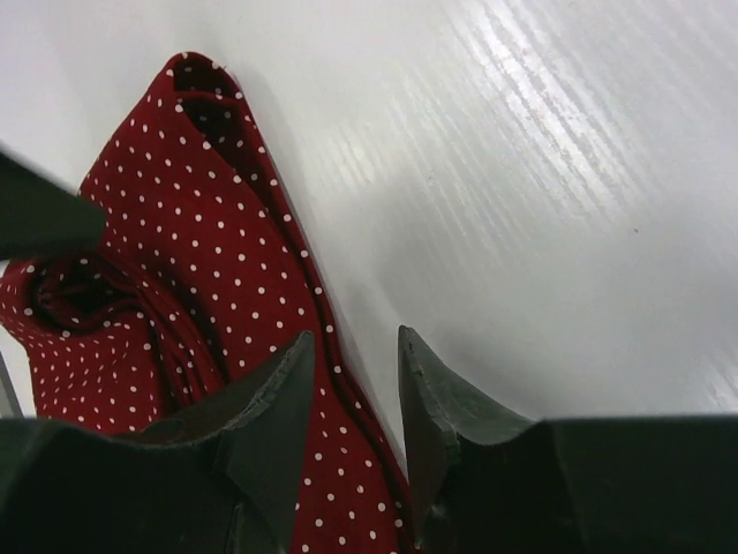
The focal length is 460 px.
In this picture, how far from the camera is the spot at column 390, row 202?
17.5 centimeters.
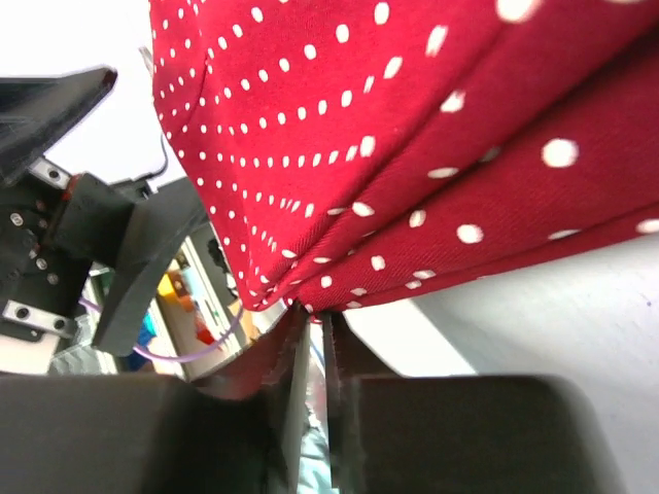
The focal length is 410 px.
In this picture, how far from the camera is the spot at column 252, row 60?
12.4 centimeters.
